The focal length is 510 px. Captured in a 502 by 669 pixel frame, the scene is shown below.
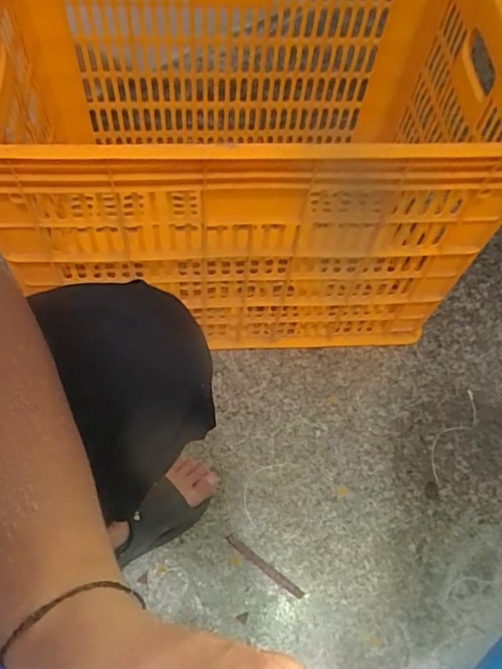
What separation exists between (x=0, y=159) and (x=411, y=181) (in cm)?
43.9

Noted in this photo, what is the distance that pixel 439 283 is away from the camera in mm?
793

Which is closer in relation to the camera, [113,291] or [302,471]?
[113,291]

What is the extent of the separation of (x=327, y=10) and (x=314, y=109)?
17.8 cm

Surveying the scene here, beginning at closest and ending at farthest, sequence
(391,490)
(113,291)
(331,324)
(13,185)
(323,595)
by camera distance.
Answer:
1. (113,291)
2. (13,185)
3. (323,595)
4. (391,490)
5. (331,324)

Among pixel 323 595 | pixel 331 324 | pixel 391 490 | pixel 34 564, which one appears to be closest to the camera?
pixel 34 564

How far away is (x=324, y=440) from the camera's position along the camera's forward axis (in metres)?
0.834

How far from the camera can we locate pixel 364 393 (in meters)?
0.885

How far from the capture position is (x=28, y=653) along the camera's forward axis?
149 mm

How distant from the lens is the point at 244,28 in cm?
94.9

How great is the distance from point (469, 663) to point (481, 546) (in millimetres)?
169

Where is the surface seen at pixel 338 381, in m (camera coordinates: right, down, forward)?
(0.152, 0.088, 0.895)

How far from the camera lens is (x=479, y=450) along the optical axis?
84.4cm

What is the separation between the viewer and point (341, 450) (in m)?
0.826

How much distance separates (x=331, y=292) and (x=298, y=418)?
0.701ft

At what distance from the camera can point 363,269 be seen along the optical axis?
2.466ft

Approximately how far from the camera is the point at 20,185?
568 millimetres

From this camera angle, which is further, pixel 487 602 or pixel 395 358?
pixel 395 358

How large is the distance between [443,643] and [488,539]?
0.175 meters

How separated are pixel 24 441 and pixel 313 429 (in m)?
0.674

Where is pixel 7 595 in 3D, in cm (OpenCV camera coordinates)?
(-8.7, 9.3, 16.6)

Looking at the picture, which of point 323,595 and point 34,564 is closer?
point 34,564

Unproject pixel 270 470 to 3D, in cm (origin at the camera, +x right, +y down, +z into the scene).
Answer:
(3.2, 22.2, 79.7)
